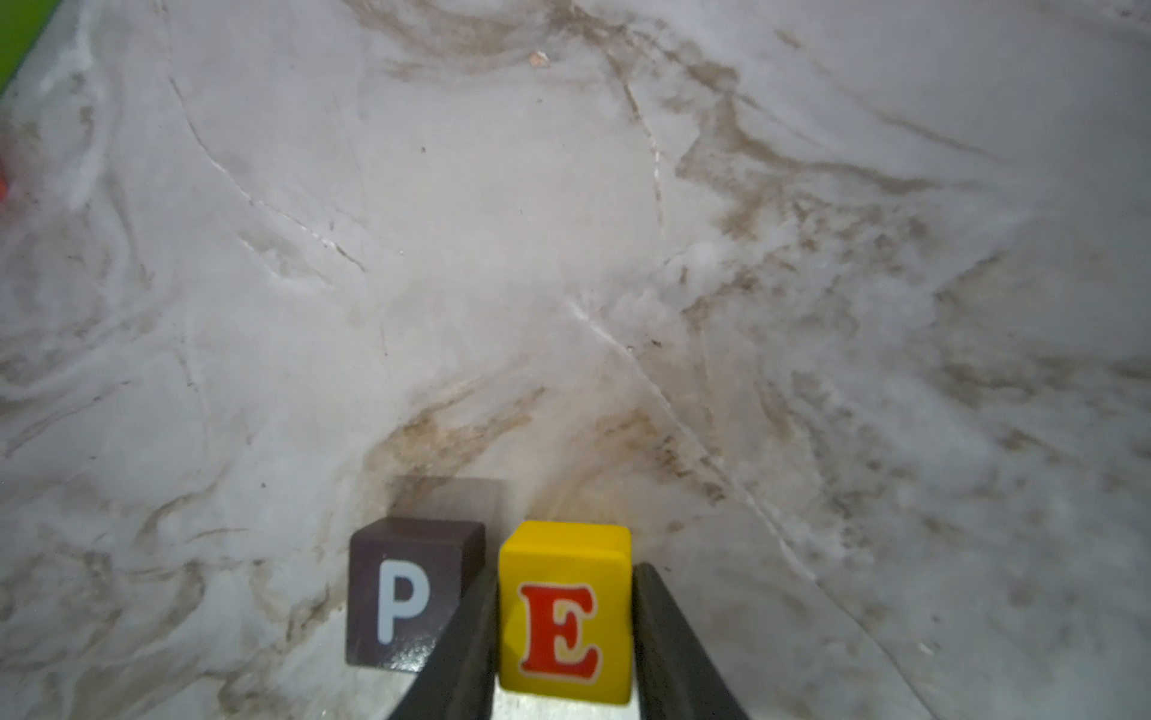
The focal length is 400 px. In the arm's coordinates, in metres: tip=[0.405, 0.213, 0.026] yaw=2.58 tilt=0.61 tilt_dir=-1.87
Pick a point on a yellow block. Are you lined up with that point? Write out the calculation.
Yellow block: at (564, 614)
Where the gripper would land, going straight down: (569, 588)
Error right in the picture ≈ 0.001 m
Error up in the picture ≈ -0.001 m
Picture right, in the arm's axes = (cos(yaw), sin(yaw)) = (cos(2.58), sin(2.58)) = (-0.846, 0.533)
Picture up, in the arm's axes = (-sin(yaw), cos(yaw)) = (-0.533, -0.846)
Move = error right * picture right + error up * picture up = 0.001 * (-0.846, 0.533) + (-0.001) * (-0.533, -0.846) = (0.000, 0.001) m
New position = tip + move = (0.405, 0.213) + (0.000, 0.001) = (0.405, 0.214) m
Length of the move = sqrt(0.000^2 + 0.001^2) = 0.001 m
Lined up (within 0.02 m)? 0.001 < 0.02, so yes
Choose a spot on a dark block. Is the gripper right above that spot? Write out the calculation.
Dark block: at (405, 593)
Where the gripper would land, going straight down: (569, 588)
Error right in the picture ≈ -0.038 m
Error up in the picture ≈ -0.001 m
Picture right, in the arm's axes = (cos(yaw), sin(yaw)) = (cos(2.58), sin(2.58)) = (-0.846, 0.533)
Picture up, in the arm's axes = (-sin(yaw), cos(yaw)) = (-0.533, -0.846)
Move = error right * picture right + error up * picture up = -0.038 * (-0.846, 0.533) + (-0.001) * (-0.533, -0.846) = (0.033, -0.019) m
New position = tip + move = (0.405, 0.213) + (0.033, -0.019) = (0.438, 0.194) m
Length of the move = sqrt(0.033^2 + (-0.019)^2) = 0.038 m
Lined up (within 0.02 m)? 0.038 >= 0.02, so no
